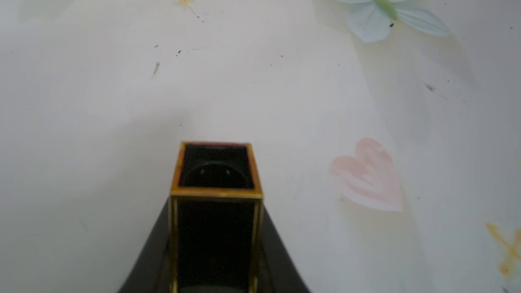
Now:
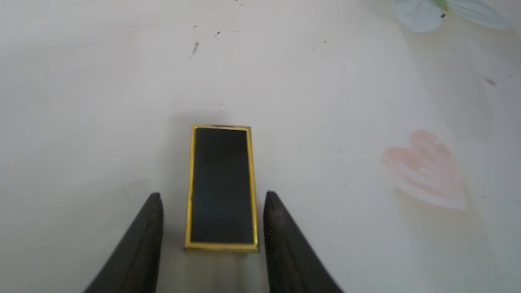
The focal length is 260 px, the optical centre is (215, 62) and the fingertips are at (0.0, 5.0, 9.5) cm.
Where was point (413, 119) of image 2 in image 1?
[359, 128]
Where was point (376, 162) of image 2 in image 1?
[324, 172]
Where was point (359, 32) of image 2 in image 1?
[314, 44]
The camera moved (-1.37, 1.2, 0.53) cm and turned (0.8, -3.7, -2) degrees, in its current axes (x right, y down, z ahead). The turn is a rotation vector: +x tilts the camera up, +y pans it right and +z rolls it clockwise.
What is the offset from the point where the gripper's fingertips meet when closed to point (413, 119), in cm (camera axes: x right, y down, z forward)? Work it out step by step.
Same point in image 1: (359, 128)
Lens distortion: small
Without the rotation = (359, 128) rotated by (-0.8, 3.7, 2) degrees = (380, 140)
Shift in x = 380 - 413 = -33 px
Pixels from centre = 380 - 215 = 165 px
Depth = (focal length * move right - pixels from centre * move ahead) / shift = (260 * (-1.37) - 165 * 0.53) / (-33) = (-356.2 - 87.45) / (-33) = -443.65 / (-33) = 13.4 cm
Right of the camera: about 10.2 cm
Down from the camera: about 2.8 cm
Offset = (right, down, depth) - fingertips = (10.2, 2.8, 13.4) - (0.0, 5.0, 9.5) = (10.2, -2.2, 3.9) cm
If I closed now, would that point be between the fingertips? no
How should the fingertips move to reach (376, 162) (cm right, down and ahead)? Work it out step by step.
Same point in image 1: (324, 172)
Lens distortion: small
Without the rotation = (324, 172) rotated by (-0.8, 3.7, 2) degrees = (341, 184)
Shift in x = 341 - 376 = -35 px
Pixels from centre = 341 - 215 = 126 px
Depth = (focal length * move right - pixels from centre * move ahead) / shift = (260 * (-1.37) - 126 * 0.53) / (-35) = (-356.2 - 66.78) / (-35) = -422.98 / (-35) = 12.1 cm
Right of the camera: about 7.5 cm
Down from the camera: about 4.4 cm
Offset = (right, down, depth) - fingertips = (7.5, 4.4, 12.1) - (0.0, 5.0, 9.5) = (7.5, -0.6, 2.6) cm
If I closed now, would that point be between the fingertips? no
